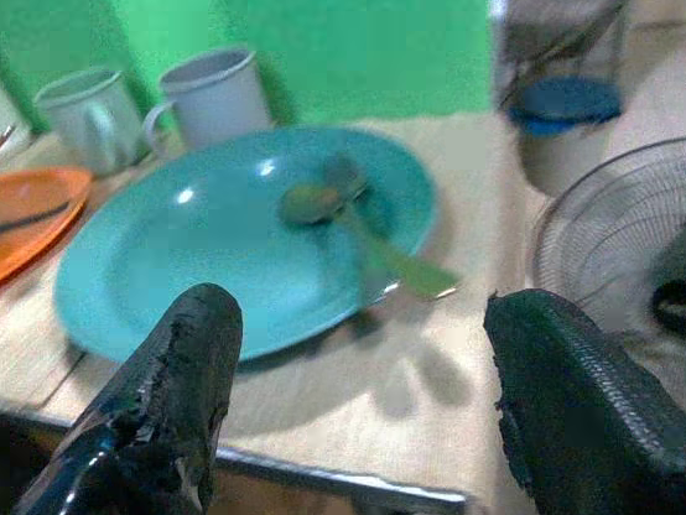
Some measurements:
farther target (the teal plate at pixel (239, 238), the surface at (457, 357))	the teal plate at pixel (239, 238)
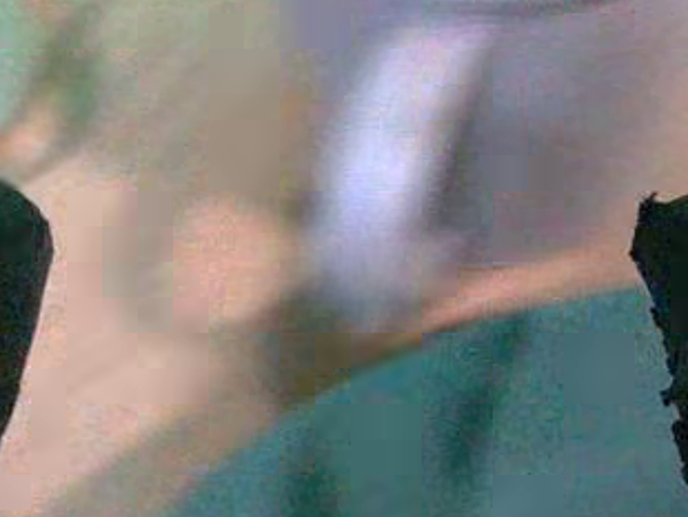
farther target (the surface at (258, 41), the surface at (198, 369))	the surface at (258, 41)
